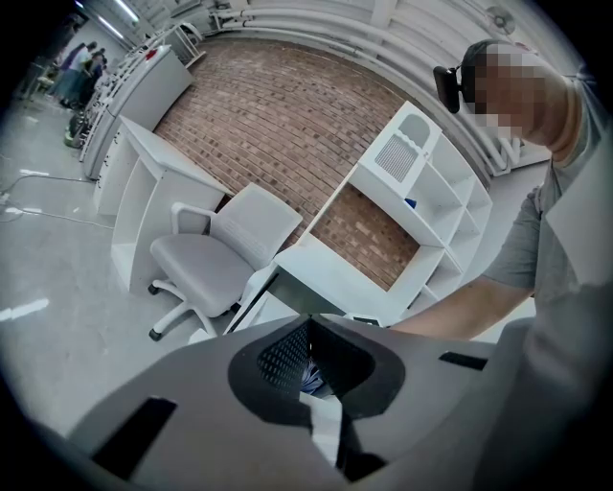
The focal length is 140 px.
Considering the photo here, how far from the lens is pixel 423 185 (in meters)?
0.777

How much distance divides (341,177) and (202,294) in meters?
1.025

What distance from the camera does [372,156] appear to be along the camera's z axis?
2.016 ft

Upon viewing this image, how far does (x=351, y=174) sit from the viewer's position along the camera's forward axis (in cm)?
63.8

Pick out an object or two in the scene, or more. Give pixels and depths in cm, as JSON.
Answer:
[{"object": "white swivel chair", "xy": [215, 254], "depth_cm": 70.8}]

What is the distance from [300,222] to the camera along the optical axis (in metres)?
0.892

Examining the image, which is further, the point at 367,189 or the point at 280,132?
the point at 280,132

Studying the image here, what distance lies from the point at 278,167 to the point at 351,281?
2.998 feet

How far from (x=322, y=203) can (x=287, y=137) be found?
56.5cm

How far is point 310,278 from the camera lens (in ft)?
1.187

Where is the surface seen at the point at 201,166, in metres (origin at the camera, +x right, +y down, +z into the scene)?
(-0.848, -0.643, 0.946)

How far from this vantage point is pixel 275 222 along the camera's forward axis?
86.8 centimetres

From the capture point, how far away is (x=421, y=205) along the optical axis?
846 mm

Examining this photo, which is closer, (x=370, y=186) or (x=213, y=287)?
(x=213, y=287)

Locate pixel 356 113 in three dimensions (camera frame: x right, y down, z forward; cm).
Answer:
(40.4, -103.7, 87.2)

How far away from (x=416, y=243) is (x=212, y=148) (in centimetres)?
178.3

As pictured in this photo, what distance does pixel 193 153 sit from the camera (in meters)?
0.936
